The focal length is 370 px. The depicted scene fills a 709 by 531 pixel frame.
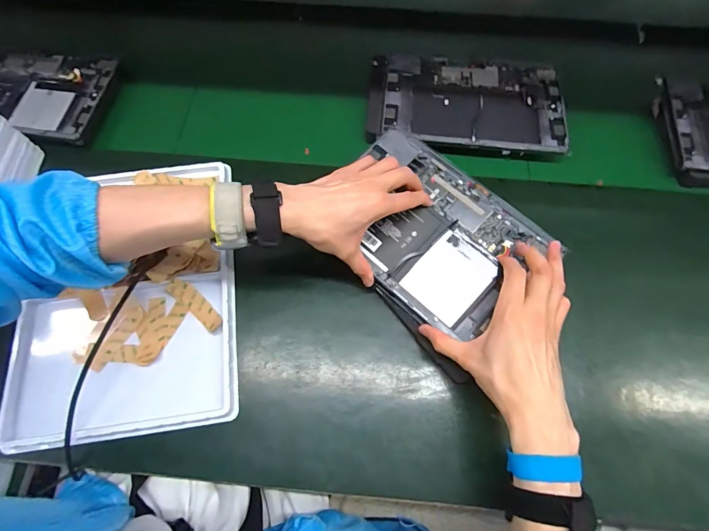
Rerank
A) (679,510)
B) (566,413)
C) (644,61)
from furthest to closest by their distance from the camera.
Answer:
(644,61) → (679,510) → (566,413)

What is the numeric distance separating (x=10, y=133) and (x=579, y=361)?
75.1 centimetres

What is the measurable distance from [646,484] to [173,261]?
55.8cm

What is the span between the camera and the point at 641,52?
616 mm

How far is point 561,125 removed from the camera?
20.56 inches

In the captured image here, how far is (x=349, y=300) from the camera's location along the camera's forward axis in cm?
44.9

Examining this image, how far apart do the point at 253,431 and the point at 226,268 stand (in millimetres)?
187

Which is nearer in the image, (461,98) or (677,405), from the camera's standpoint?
(677,405)

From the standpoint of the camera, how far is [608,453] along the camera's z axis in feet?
1.27

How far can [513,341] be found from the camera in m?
0.34

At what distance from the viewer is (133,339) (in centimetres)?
43.1

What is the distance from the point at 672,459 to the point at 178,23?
37.32 inches

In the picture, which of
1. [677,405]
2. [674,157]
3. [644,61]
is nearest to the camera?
[677,405]

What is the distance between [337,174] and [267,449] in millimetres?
299

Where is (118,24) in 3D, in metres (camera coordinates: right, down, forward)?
(-0.420, -0.429, 0.663)

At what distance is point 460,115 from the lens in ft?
1.75

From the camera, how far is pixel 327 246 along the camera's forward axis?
14.21 inches

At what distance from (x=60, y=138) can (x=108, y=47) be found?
1.016 feet

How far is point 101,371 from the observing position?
0.42m

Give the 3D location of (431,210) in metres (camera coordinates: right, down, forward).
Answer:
(0.088, -0.064, 0.427)

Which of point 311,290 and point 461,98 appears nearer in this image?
point 311,290

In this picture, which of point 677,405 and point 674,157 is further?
point 674,157

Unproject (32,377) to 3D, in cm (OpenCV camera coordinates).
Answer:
(-35.5, 12.4, 41.0)
